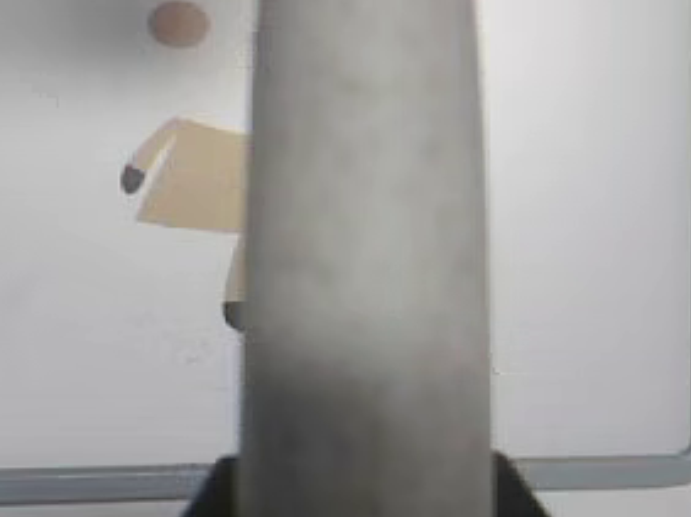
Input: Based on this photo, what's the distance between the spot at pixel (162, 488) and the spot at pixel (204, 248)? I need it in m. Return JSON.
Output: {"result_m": 0.06}
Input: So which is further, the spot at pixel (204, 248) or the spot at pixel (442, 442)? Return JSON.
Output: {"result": "spot at pixel (204, 248)"}
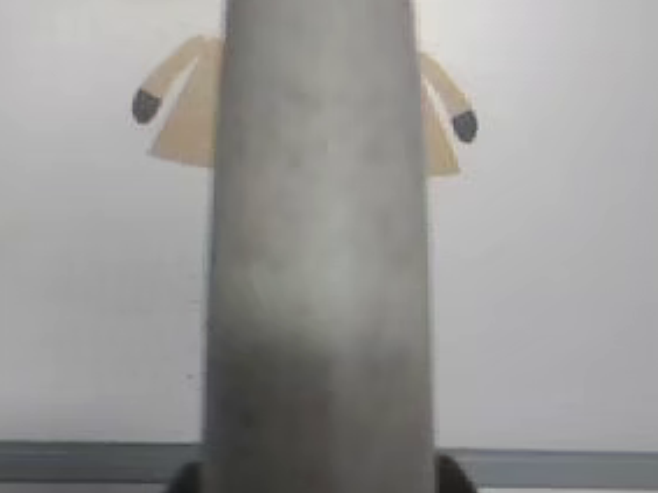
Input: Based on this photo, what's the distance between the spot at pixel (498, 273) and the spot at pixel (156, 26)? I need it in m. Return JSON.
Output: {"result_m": 0.08}
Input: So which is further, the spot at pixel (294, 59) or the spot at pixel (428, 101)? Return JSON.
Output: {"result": "spot at pixel (428, 101)"}
